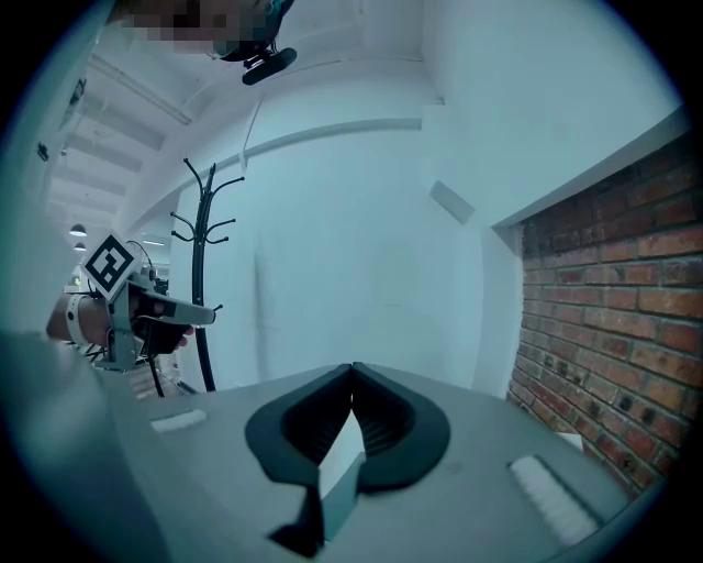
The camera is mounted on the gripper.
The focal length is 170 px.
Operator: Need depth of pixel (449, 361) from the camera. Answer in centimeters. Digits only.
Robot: 71.3
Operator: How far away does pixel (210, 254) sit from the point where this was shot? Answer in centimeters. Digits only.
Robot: 102.8
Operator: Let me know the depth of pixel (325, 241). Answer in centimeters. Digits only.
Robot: 86.4
